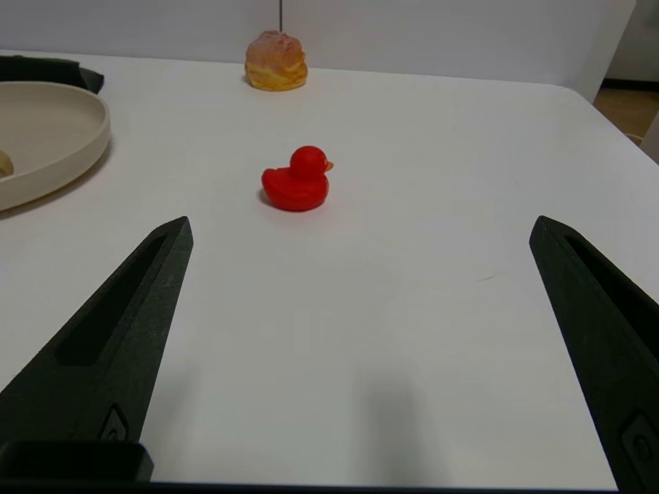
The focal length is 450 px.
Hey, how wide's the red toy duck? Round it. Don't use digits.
five centimetres
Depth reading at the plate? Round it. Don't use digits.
forty-two centimetres
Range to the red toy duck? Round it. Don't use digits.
thirty-four centimetres
